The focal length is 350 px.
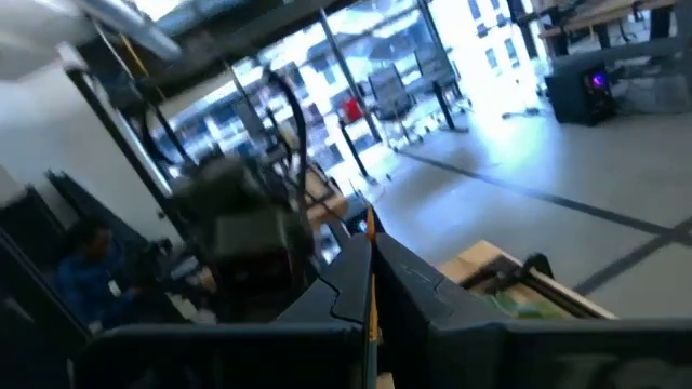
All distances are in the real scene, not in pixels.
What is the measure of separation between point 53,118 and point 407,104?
4.154 meters

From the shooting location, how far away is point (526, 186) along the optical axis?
8.509 ft

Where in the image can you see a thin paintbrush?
(370, 226)

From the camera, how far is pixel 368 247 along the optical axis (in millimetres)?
93

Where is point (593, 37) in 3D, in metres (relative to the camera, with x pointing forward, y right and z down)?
(3.052, 2.180, -1.351)

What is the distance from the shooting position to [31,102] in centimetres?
385.0

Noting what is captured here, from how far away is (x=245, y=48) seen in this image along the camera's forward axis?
439.9 centimetres

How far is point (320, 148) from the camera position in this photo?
14.781ft

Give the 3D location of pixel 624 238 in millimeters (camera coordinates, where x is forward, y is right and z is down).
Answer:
(1732, 1392, 231)

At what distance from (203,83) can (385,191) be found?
8.815 feet

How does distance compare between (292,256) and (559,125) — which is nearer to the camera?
(292,256)

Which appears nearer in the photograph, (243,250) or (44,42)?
(243,250)

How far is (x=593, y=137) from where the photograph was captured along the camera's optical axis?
2.772 m

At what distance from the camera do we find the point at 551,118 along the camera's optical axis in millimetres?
3487

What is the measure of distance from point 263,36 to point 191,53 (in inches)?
34.65

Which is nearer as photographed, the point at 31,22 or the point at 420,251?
the point at 420,251

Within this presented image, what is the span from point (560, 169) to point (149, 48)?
11.503 ft

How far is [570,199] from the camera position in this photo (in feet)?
7.234
